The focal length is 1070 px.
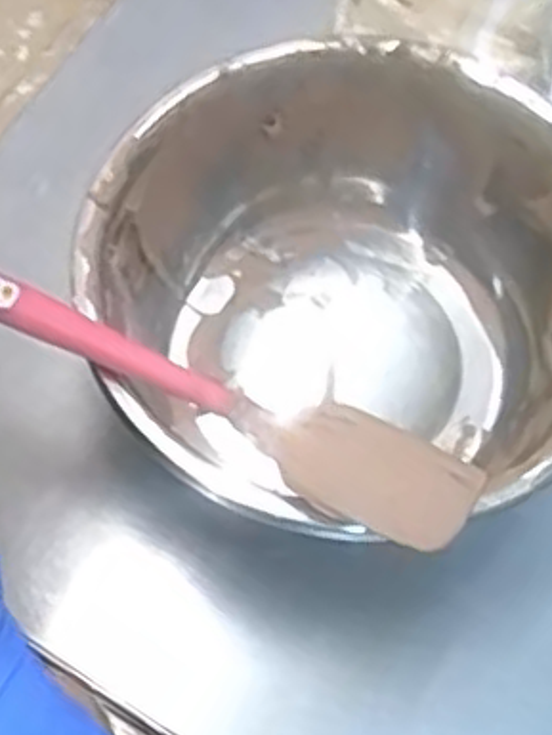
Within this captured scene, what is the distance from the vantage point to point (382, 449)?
18.87 inches

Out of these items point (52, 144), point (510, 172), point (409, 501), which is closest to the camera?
point (409, 501)

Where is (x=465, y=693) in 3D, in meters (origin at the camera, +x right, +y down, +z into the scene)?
(0.098, 0.169, 0.545)

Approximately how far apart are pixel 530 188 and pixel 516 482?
0.605 feet

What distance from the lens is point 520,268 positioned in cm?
61.7

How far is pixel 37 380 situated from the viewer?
24.26 inches

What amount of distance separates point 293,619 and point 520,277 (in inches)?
9.03

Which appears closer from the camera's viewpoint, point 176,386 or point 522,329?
point 176,386

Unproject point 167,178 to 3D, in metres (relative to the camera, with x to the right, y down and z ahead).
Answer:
(-0.059, -0.100, 0.583)

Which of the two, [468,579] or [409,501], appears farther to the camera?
[468,579]

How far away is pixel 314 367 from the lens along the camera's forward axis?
2.067ft

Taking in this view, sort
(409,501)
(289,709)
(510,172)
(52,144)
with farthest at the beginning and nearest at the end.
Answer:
(52,144) > (510,172) > (289,709) > (409,501)

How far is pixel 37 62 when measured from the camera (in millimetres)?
1629

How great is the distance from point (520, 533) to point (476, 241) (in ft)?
0.560

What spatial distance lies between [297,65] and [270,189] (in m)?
0.073

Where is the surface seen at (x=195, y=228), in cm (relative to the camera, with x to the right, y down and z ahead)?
(-4.6, -7.8, 62.1)

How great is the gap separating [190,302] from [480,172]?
0.179 m

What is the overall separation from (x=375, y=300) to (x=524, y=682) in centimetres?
23.4

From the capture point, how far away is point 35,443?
1.998ft

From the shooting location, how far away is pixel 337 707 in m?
0.542

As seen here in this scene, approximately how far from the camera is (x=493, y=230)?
2.048 ft

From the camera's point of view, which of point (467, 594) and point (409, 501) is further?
point (467, 594)

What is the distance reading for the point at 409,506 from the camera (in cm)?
46.4
